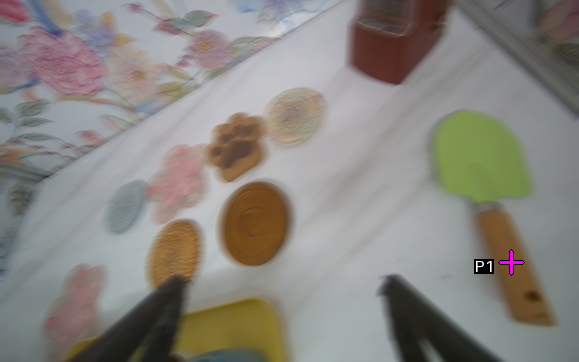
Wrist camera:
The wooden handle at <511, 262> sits 160 mm from the camera.
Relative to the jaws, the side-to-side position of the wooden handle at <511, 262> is 183 mm to the right.
